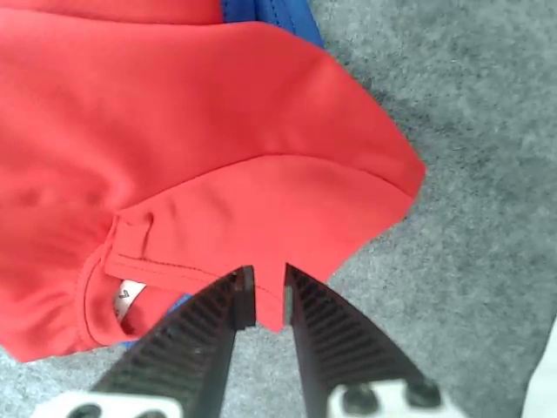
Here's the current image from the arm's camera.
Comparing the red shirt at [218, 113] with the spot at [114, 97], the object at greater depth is the red shirt at [218, 113].
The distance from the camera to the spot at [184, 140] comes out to 0.13 m.
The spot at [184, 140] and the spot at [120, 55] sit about 0.03 m from each other.
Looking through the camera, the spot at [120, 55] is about 0.10 m away.
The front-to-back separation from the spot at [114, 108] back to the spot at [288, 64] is 0.03 m.
